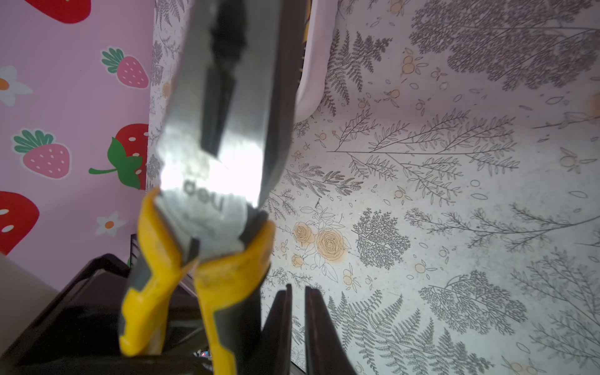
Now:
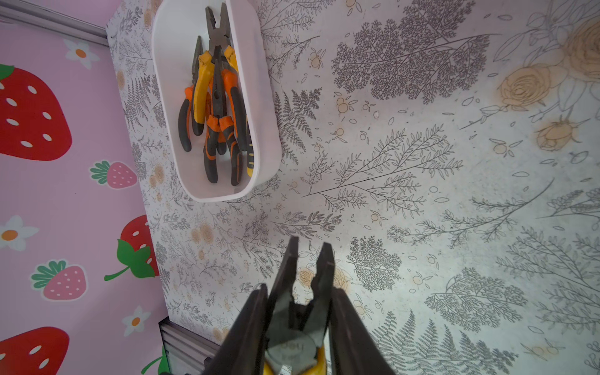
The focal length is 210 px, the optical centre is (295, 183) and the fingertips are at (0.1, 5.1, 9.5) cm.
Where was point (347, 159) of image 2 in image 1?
[391, 126]
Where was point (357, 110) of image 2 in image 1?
[424, 75]
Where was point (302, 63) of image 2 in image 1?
[379, 5]
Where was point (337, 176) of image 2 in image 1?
[373, 141]
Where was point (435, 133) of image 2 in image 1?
[502, 125]
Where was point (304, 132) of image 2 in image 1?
[354, 83]
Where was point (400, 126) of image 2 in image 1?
[465, 106]
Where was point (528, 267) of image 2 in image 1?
[543, 288]
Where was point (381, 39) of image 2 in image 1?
[483, 2]
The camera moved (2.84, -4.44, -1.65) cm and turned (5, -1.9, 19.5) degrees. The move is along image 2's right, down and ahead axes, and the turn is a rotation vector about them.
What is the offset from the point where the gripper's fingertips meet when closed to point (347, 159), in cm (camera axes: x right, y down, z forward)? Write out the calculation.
In image 1: (391, 126)
Lens distortion: small
Without the rotation = (391, 126) rotated by (-5, 1.9, -19.5) degrees = (375, 115)
Disparity in y = 115 − 159 = -44 px
Pixels from centre = 115 − 183 = -68 px
Depth = (focal length × move down − pixels from centre × move ahead) / disparity = (210 × (-4.44) − (-68) × (-1.65)) / (-44) = (-932.4 − 112.2) / (-44) = -1044.6 / (-44) = 23.7 cm
Right of the camera ≈ 5.8 cm
Down from the camera ≈ -2.5 cm
Offset = (right, down, depth) − fingertips = (5.8, -2.5, 23.7) − (0.1, 5.1, 9.5) = (5.7, -7.6, 14.2) cm
Between the fingers? no
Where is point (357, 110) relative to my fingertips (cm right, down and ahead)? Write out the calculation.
In image 1: (424, 75)
Lens distortion: small
Without the rotation = (424, 75) rotated by (-5, 1.9, -19.5) degrees = (388, 59)
Disparity in y = 59 − 110 = -51 px
Pixels from centre = 59 − 183 = -124 px
Depth = (focal length × move down − pixels from centre × move ahead) / disparity = (210 × (-4.44) − (-124) × (-1.65)) / (-51) = (-932.4 − 204.6) / (-51) = -1137 / (-51) = 22.3 cm
Right of the camera ≈ 6.7 cm
Down from the camera ≈ -7.3 cm
Offset = (right, down, depth) − fingertips = (6.7, -7.3, 22.3) − (0.1, 5.1, 9.5) = (6.6, -12.4, 12.8) cm
Between the fingers? no
